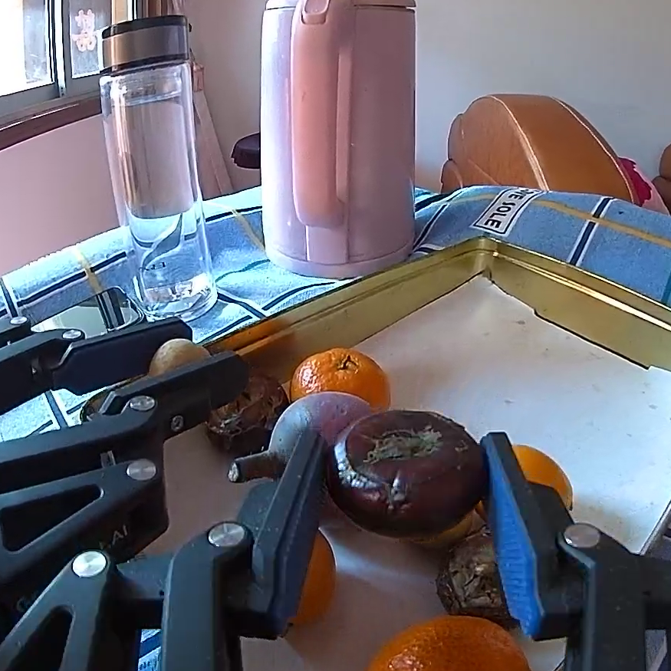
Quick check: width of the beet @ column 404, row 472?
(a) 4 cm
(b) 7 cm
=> (a)
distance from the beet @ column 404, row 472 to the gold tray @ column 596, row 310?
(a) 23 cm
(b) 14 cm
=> (a)
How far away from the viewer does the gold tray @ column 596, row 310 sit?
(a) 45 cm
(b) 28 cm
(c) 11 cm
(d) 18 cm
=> (b)
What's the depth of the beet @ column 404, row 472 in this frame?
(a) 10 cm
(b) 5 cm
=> (a)
